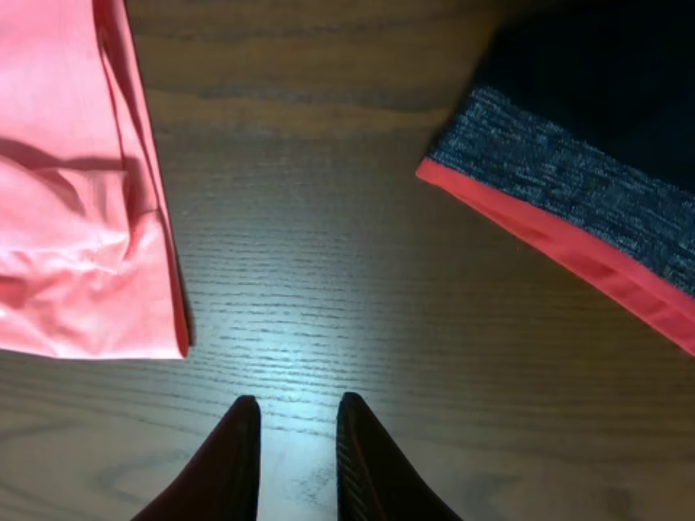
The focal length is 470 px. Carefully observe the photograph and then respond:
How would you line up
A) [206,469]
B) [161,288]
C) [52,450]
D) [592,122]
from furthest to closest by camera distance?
[52,450] > [161,288] > [592,122] > [206,469]

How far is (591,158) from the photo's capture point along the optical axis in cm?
20.9

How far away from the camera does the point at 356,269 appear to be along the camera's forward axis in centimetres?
24.3

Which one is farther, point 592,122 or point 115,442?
point 115,442

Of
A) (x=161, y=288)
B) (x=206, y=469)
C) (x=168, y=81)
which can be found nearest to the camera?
(x=206, y=469)

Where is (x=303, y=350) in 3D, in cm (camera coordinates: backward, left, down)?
(-25.8, 2.5, 5.0)

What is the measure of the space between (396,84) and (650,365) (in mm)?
185

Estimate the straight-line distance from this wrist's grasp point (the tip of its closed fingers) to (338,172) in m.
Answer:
0.155

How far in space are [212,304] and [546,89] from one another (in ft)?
0.624

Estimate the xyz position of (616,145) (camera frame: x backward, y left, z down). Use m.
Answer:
(-0.202, -0.108, -0.047)

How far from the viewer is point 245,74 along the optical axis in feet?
0.716

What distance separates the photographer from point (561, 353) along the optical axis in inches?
9.76

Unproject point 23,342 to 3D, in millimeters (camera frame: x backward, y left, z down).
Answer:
(-265, 196, 50)

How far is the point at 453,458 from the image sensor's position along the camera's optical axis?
0.271 m

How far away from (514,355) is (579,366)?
1.26 inches

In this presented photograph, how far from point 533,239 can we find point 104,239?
0.705ft

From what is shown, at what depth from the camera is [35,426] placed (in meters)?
0.289

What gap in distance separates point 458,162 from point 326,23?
3.38 inches

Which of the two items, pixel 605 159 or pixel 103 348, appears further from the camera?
pixel 103 348

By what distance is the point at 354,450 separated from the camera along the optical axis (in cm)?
7.1

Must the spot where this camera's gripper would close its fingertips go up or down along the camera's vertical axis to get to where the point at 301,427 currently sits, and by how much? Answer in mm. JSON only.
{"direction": "down", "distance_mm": 63}

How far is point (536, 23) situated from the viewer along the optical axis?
0.654ft

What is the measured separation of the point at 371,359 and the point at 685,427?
160 millimetres

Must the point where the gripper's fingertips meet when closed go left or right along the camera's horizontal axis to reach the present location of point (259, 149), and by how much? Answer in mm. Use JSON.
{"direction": "left", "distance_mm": 33}

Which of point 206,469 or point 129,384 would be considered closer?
point 206,469

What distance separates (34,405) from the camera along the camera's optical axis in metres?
0.285

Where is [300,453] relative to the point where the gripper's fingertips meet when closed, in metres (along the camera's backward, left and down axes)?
(-0.184, 0.018, 0.081)
